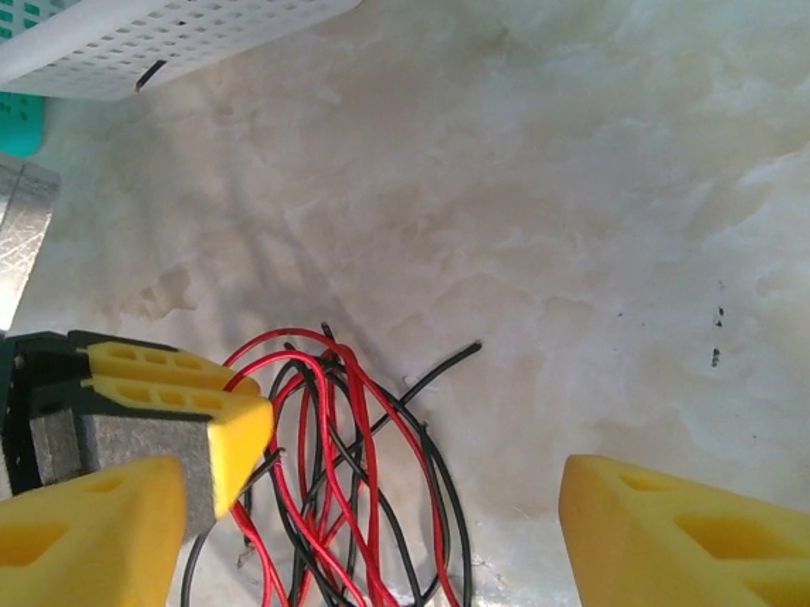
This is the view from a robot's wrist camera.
The teal basket at (3, 122) is positioned to the gripper's left.
Only counting the approach direction, the white basket at (72, 20) is forward of the fingertip plane by 16 cm.
Lining up the fingers on the white basket at (72, 20) means moving them 11 cm left and 7 cm up.
